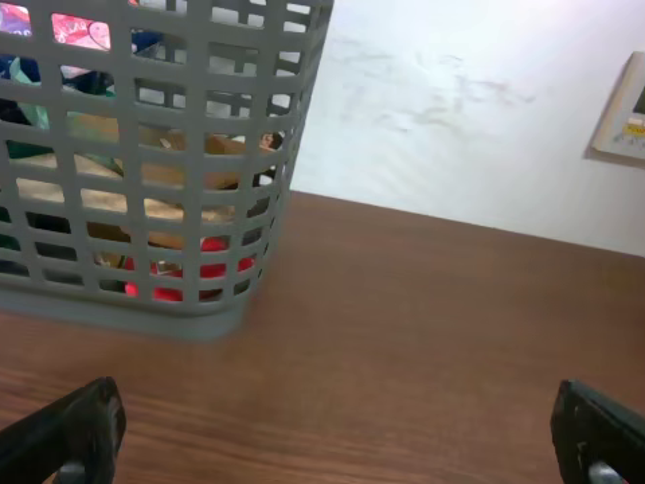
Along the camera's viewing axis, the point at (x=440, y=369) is 14.2 inches out.
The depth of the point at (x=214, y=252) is 11.4 inches.
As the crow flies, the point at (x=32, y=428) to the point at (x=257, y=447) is 9.0 inches.
